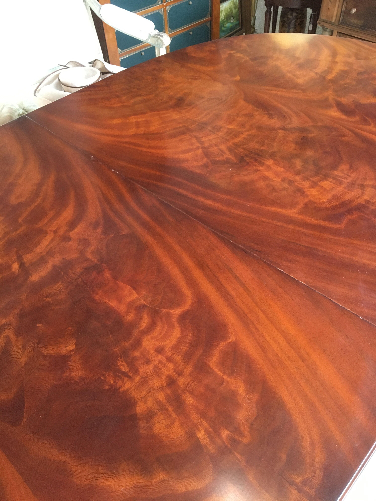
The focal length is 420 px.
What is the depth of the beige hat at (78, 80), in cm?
182.3
